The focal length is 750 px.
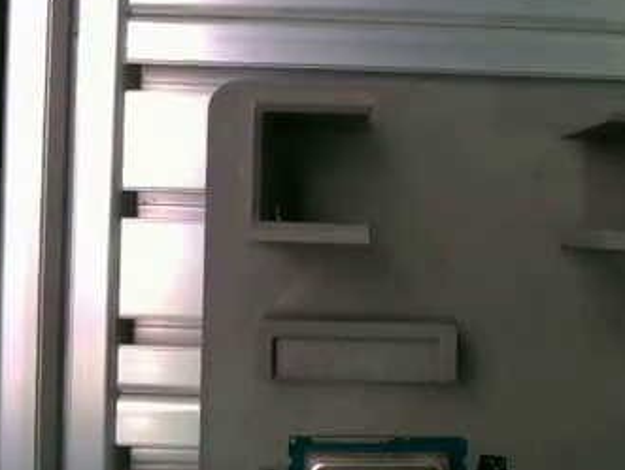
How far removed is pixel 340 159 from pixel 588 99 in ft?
0.26

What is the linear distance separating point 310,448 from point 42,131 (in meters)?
0.14

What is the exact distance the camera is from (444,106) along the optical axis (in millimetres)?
228

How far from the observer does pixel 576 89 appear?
0.23 m

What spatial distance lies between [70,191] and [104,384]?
0.06m

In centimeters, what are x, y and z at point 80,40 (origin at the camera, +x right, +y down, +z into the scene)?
(-7.3, -6.1, 23.5)

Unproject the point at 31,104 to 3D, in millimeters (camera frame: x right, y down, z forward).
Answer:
(-88, -41, 233)

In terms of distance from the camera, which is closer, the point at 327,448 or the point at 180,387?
the point at 327,448

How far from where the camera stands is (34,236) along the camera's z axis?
235 mm

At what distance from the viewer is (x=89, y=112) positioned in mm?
235

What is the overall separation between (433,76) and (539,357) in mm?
94

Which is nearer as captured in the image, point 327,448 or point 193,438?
point 327,448

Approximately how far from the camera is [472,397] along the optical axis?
23.0cm

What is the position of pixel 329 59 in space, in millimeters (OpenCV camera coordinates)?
(5, -56, 235)

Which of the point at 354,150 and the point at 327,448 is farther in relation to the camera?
the point at 354,150

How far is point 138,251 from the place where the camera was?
9.32 inches

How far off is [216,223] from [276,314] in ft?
0.11

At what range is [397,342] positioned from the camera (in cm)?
22.0

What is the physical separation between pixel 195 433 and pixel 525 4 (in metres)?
0.17

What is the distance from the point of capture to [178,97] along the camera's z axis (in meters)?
0.23

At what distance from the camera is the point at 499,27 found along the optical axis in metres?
0.23
